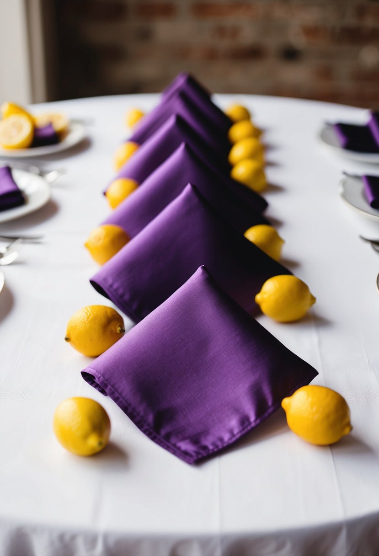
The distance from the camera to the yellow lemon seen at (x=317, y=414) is 100.6 centimetres.
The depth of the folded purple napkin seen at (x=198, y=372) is 106.8 centimetres.
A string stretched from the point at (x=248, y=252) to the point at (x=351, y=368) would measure 23.9 centimetres.
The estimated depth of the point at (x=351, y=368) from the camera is 116.0 centimetres.
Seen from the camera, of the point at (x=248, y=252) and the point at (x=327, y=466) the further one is the point at (x=248, y=252).
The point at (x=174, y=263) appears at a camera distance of 126.6 centimetres.
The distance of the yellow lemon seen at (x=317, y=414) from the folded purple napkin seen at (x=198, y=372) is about 15.2 centimetres.
